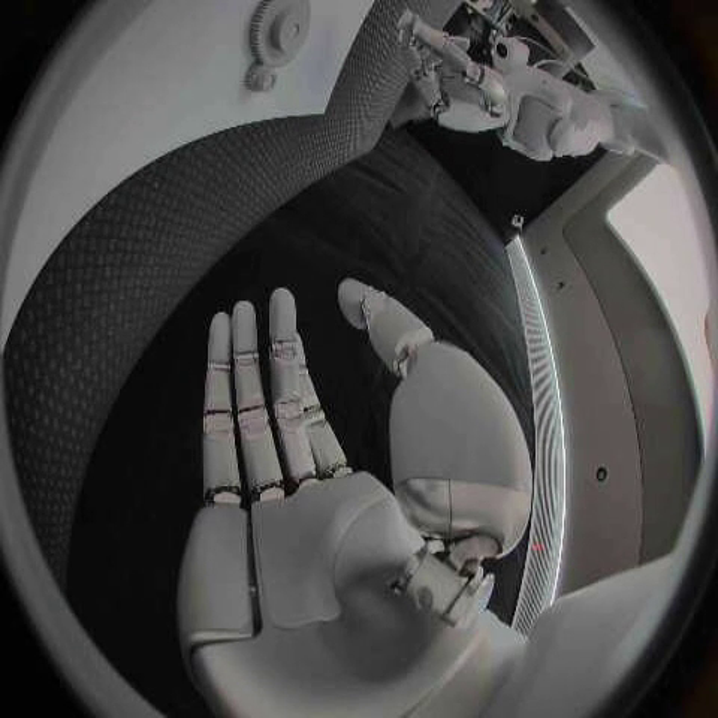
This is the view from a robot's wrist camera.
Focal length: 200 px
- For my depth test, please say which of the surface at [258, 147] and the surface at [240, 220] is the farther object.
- The surface at [240, 220].
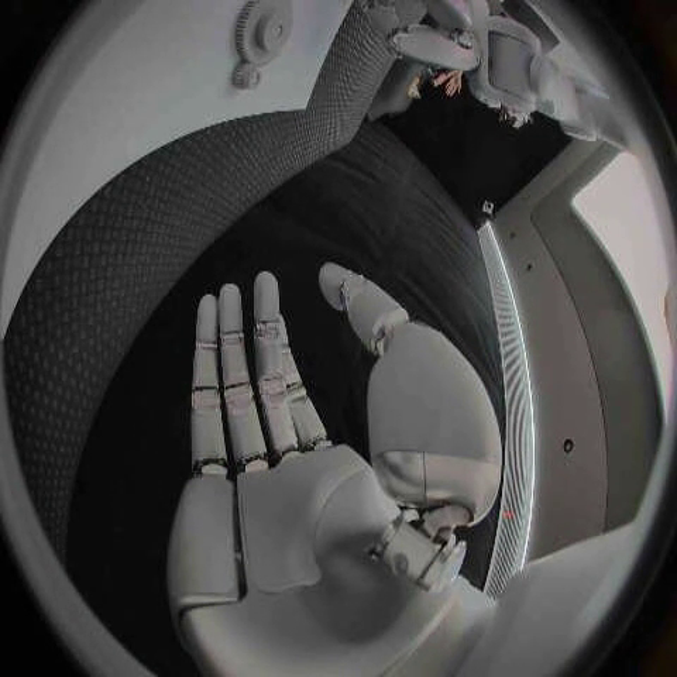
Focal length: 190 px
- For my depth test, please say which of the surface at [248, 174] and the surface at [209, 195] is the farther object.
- The surface at [248, 174].
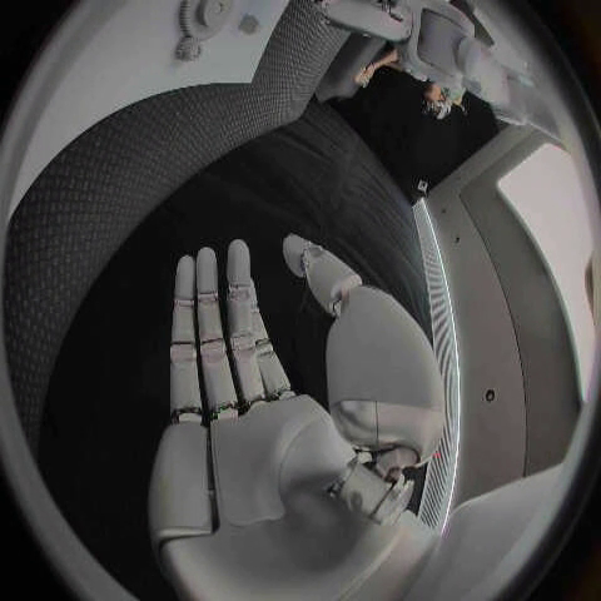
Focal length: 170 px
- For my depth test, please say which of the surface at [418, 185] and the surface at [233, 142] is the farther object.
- The surface at [418, 185].
